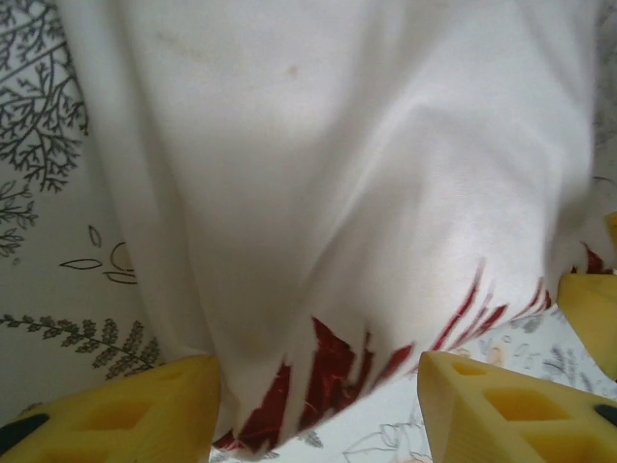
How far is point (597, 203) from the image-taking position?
0.717 feet

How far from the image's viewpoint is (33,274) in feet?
0.26

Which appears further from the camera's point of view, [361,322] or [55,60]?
[361,322]

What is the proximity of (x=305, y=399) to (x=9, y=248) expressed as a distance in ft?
0.25

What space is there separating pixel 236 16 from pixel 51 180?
0.06 m

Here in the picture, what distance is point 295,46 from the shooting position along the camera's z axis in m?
0.10

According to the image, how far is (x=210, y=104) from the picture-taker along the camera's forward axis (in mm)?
90

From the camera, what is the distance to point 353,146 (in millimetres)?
110

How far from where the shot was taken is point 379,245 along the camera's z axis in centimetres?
11.1

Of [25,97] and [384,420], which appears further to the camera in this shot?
[384,420]

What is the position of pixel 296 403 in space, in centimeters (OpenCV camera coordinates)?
(-0.3, 4.5, 9.8)

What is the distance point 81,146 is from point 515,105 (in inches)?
5.95

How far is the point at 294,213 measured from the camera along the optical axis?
0.10 metres

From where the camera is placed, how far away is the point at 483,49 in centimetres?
13.9

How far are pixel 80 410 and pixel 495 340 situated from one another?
6.48 inches

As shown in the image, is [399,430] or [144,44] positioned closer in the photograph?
[144,44]

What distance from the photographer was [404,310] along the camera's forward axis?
0.11 metres

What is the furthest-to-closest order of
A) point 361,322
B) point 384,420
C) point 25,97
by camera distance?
point 384,420
point 361,322
point 25,97

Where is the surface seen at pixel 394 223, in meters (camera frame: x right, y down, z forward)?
(0.026, -0.002, 0.113)

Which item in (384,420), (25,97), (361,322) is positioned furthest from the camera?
(384,420)

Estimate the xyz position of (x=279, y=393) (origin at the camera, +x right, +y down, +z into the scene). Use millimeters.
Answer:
(-7, 42, 97)

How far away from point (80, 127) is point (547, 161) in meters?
0.17

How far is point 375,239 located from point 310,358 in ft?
0.12
